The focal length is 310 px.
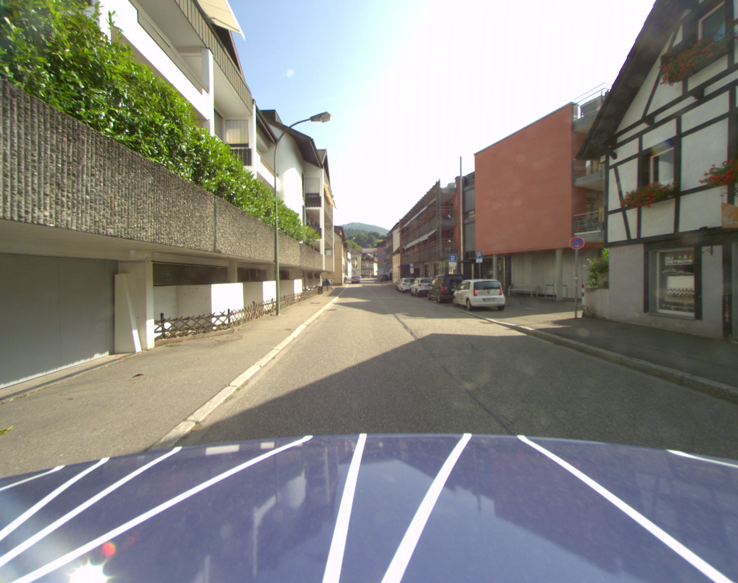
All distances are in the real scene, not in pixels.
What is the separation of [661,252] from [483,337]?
16.2 ft

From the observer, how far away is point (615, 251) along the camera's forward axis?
374 inches

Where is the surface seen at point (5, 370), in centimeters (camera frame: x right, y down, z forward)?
(-562, 122, 471)

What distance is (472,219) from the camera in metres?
26.8

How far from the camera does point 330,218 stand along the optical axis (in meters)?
32.5

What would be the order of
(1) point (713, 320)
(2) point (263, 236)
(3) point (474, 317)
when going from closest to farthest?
(1) point (713, 320) < (2) point (263, 236) < (3) point (474, 317)

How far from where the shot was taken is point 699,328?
23.5 ft

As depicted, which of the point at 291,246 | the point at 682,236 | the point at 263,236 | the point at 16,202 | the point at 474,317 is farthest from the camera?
the point at 291,246

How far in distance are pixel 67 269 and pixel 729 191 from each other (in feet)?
41.7

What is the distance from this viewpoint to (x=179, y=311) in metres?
8.35

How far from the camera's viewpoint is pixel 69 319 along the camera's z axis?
18.8ft

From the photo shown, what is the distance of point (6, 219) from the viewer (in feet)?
9.40

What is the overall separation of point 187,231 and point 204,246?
673 millimetres

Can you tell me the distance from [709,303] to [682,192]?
2633mm

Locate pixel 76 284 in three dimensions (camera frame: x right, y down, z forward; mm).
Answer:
(-5673, -152, 5866)

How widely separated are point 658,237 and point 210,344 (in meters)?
11.7

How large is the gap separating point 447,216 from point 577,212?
1590 cm

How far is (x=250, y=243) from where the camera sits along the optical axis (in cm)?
923

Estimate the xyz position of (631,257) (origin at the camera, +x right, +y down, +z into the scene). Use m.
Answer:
(7.49, -0.99, 8.93)

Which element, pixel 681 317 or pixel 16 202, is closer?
pixel 16 202

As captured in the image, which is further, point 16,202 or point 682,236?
point 682,236

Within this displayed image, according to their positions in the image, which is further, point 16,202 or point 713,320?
point 713,320

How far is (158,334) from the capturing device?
764cm
